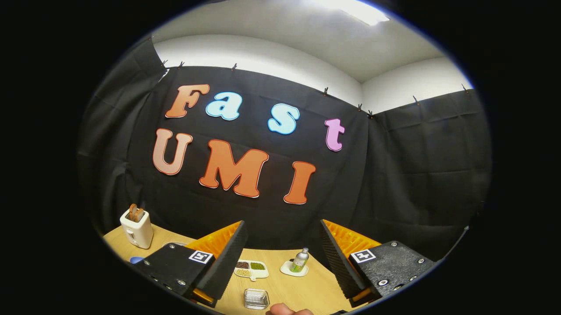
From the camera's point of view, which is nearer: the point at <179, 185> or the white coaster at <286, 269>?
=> the white coaster at <286, 269>
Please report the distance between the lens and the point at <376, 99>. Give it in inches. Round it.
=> 51 in
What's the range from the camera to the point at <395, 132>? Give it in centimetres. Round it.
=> 77 cm
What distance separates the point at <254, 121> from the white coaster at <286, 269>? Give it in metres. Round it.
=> 0.92 m
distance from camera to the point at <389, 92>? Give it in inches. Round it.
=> 43 in
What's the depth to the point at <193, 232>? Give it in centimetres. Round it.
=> 67 cm
